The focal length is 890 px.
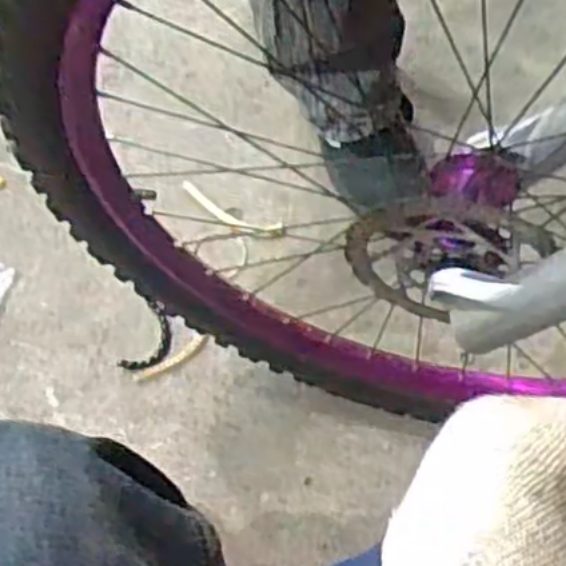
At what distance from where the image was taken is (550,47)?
43.20 inches

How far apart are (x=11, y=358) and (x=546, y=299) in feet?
1.962

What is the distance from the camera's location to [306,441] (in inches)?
36.07

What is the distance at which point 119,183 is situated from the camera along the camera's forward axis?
693 mm

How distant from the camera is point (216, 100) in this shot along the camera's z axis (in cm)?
102.7

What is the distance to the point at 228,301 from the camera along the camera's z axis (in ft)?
2.718

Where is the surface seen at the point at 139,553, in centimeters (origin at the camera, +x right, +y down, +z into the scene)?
(-6.4, 11.9, 38.1)

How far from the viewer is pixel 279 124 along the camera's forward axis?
3.367 feet

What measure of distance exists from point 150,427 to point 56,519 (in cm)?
55.7

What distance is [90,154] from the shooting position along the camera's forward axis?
25.59 inches

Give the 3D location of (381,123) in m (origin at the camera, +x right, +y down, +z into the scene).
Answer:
(0.101, -0.157, 0.938)

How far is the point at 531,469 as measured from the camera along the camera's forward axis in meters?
0.254

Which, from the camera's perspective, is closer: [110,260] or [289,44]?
[110,260]

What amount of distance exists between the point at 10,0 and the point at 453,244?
30.0cm

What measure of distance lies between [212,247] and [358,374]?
23.9 centimetres

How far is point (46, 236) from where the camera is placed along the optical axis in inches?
39.44

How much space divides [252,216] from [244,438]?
0.854 feet

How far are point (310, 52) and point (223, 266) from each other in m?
0.241

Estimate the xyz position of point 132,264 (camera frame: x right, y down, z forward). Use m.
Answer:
(-0.128, -0.012, 0.783)
